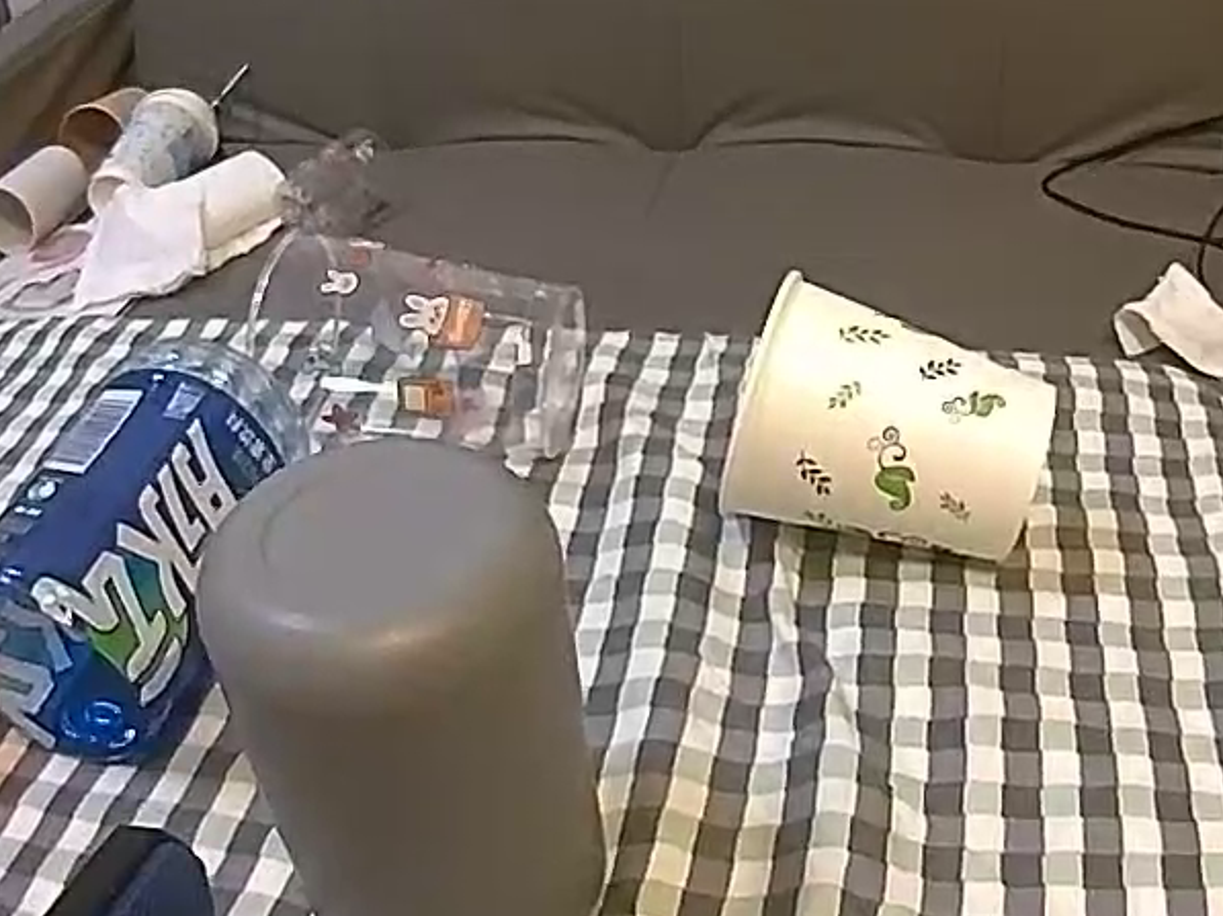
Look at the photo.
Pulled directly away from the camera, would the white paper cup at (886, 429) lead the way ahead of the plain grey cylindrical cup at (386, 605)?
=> yes
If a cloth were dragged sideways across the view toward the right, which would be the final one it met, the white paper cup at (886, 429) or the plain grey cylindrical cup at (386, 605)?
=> the white paper cup
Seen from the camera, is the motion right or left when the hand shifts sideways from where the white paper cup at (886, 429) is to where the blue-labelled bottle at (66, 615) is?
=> left
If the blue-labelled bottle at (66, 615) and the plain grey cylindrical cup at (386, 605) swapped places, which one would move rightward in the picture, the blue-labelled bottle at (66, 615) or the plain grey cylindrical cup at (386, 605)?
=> the blue-labelled bottle
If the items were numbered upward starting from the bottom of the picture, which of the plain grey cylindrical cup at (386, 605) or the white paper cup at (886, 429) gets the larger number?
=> the white paper cup
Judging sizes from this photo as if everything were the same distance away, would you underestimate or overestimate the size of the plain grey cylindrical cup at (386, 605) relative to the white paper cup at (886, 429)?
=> overestimate
